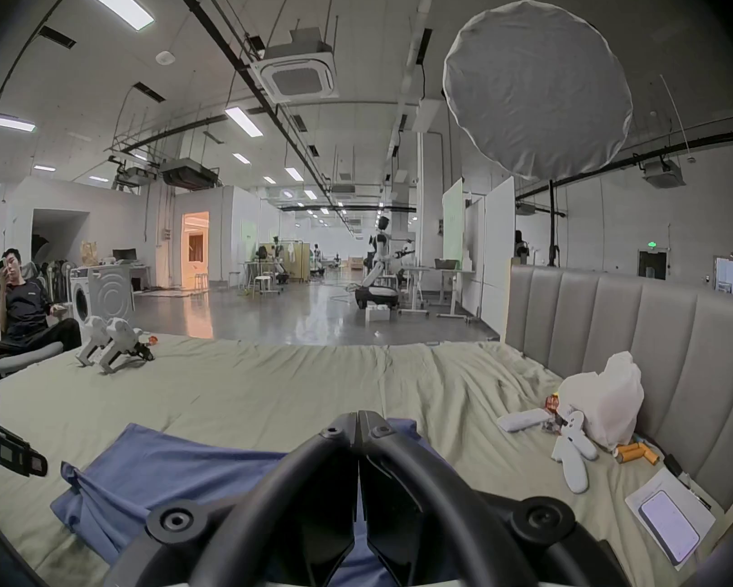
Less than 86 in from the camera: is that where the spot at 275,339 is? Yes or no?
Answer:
No
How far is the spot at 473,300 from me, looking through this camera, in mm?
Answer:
Looks like 3666 mm.
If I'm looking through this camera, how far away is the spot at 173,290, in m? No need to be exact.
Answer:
Its depth is about 5.61 m.
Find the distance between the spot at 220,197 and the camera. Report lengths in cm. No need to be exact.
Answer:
624 cm.
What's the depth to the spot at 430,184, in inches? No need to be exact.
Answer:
Around 223 in.
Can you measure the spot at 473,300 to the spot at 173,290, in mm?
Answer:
That's roughly 7033 mm.
